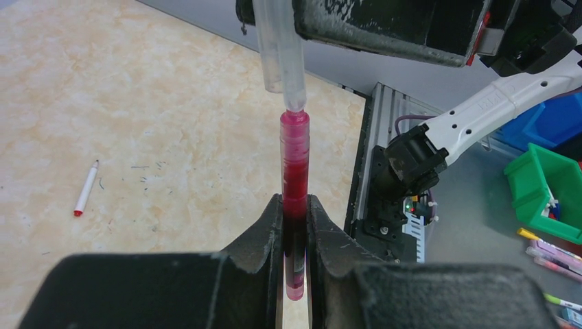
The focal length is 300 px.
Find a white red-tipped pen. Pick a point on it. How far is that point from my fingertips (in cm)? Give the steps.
Where the fingertips would meet: pixel (295, 203), depth ≈ 14.9 cm
White red-tipped pen: pixel (84, 197), depth ≈ 39.1 cm
Forward = object depth - fingertip depth = 39.1 - 14.9 = 24.2 cm
Right of the fingertips ≈ -28.2 cm
Down from the fingertips ≈ 2.4 cm
Total distance = √(forward² + right² + down²) = √(24.2² + (-28.2)² + 2.4²) = 37.2 cm
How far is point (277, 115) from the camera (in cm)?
58.4
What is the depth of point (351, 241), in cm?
9.3
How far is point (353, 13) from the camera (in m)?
0.07
